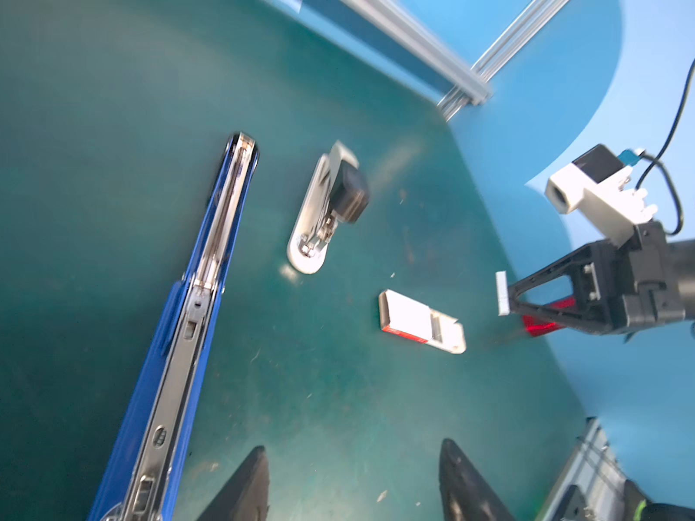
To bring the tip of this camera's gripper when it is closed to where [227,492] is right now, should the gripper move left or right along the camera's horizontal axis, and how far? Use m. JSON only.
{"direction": "left", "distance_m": 0.031}

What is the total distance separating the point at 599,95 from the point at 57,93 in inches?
29.02

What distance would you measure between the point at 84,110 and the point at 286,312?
19.8 cm

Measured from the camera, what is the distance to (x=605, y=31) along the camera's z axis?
52.9 centimetres

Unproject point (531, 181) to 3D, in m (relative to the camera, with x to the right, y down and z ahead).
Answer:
(0.374, -0.146, 0.599)

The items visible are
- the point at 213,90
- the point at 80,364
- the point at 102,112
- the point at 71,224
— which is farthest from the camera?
the point at 213,90

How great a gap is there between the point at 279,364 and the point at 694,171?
659 millimetres

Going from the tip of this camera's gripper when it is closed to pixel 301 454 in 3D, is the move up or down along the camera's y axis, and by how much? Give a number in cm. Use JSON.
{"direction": "down", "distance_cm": 7.4}

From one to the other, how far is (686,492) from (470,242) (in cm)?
50.1

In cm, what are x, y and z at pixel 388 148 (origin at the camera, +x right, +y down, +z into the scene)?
(6.5, -16.3, 47.6)

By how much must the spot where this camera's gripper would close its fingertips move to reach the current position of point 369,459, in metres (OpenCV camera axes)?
(0.017, 0.098, 0.143)

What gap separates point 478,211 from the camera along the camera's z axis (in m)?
0.606

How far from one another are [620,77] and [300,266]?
636mm

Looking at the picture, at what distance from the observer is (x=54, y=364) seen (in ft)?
0.499

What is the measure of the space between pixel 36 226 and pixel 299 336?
0.175 metres

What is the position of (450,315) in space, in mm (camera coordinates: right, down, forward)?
(141, 73, 392)

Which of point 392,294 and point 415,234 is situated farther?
point 415,234

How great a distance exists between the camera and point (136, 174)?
221mm

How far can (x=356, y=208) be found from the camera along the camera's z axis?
9.27 inches

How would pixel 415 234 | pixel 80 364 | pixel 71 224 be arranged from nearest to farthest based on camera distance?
pixel 80 364, pixel 71 224, pixel 415 234

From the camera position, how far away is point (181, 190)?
236 millimetres

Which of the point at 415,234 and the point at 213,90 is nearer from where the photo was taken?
the point at 213,90

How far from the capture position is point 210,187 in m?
0.253

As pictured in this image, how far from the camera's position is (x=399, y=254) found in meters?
0.378

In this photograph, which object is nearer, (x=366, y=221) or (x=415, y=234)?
(x=366, y=221)

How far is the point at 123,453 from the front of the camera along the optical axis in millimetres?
138

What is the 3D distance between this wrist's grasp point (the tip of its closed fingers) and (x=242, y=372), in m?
0.139
